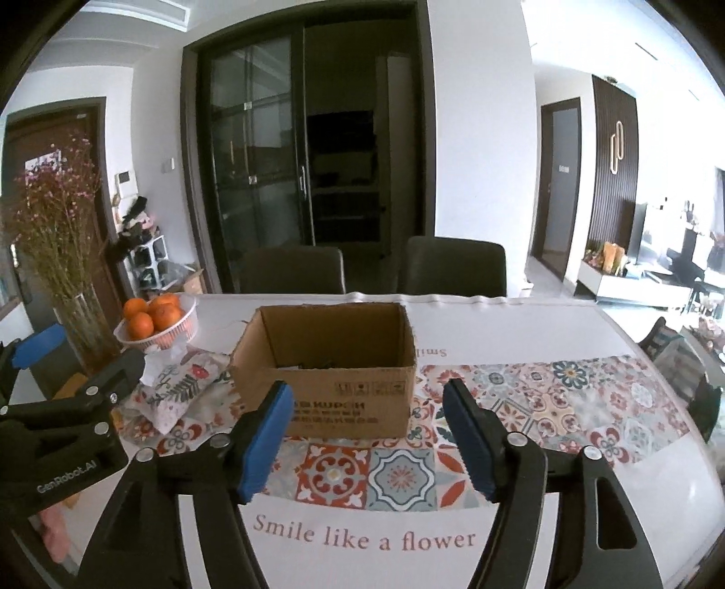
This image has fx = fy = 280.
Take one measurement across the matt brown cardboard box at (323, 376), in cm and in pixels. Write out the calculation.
Actual size ≈ 20.6 cm
Edge pixels: (323, 305), (323, 439)
Size in the image = 439 - 305 = 134 px
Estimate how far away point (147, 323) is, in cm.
49.9
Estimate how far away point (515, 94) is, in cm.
101.5
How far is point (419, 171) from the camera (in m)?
1.488
